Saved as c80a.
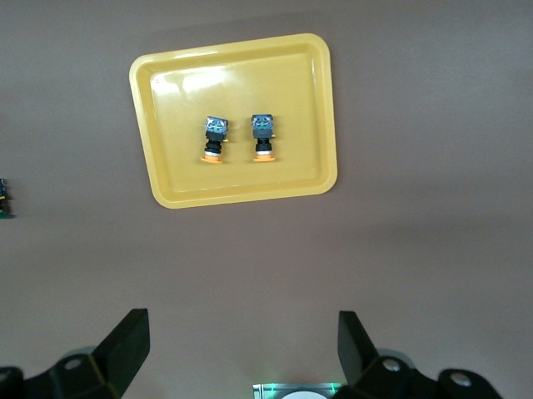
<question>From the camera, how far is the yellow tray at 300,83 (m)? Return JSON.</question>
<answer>{"answer_m": 0.553}</answer>
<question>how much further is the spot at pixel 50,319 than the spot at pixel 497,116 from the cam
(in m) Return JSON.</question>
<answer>{"answer_m": 0.137}</answer>
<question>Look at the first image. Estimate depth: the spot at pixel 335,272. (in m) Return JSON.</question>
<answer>{"answer_m": 0.626}</answer>
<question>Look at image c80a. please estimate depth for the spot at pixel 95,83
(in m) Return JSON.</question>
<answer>{"answer_m": 0.567}</answer>
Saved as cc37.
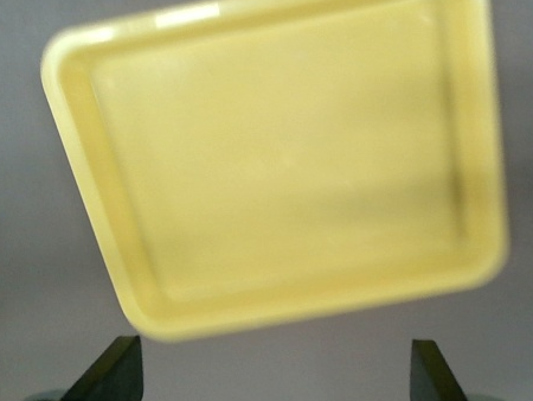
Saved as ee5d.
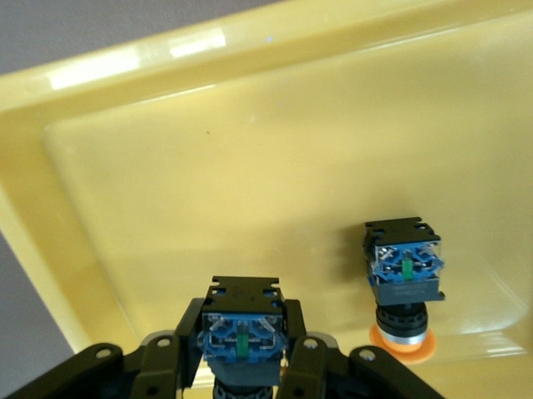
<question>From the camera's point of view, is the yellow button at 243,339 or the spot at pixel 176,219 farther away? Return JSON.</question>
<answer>{"answer": "spot at pixel 176,219"}</answer>
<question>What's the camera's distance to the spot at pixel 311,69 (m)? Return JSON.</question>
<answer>{"answer_m": 0.163}</answer>
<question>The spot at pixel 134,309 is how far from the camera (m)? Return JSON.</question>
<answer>{"answer_m": 0.227}</answer>
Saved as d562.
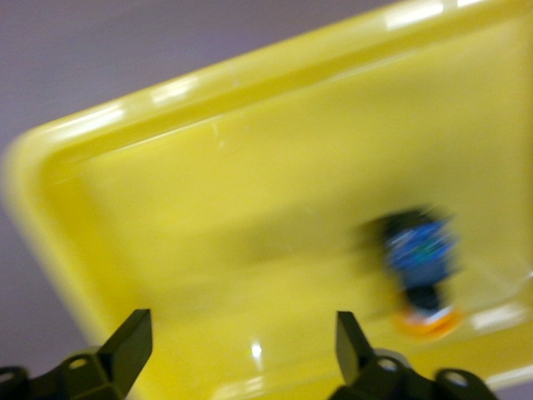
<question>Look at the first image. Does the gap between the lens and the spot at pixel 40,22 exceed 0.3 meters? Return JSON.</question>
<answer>{"answer": true}</answer>
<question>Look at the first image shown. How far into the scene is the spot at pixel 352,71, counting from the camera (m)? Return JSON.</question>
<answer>{"answer_m": 0.542}</answer>
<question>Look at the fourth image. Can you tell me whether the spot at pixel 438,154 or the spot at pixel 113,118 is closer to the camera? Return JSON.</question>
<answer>{"answer": "spot at pixel 113,118"}</answer>
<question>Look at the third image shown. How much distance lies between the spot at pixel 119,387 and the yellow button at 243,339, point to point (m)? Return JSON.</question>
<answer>{"answer_m": 0.048}</answer>
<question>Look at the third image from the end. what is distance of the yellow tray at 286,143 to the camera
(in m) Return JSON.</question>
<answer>{"answer_m": 0.383}</answer>
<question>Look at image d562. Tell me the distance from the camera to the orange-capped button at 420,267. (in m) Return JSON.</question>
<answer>{"answer_m": 0.193}</answer>
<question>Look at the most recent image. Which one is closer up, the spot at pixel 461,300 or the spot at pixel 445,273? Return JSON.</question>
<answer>{"answer": "spot at pixel 445,273"}</answer>
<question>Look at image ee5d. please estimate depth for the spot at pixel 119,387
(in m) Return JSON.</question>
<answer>{"answer_m": 0.103}</answer>
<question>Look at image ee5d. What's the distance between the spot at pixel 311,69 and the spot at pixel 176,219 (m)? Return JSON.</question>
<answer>{"answer_m": 0.117}</answer>
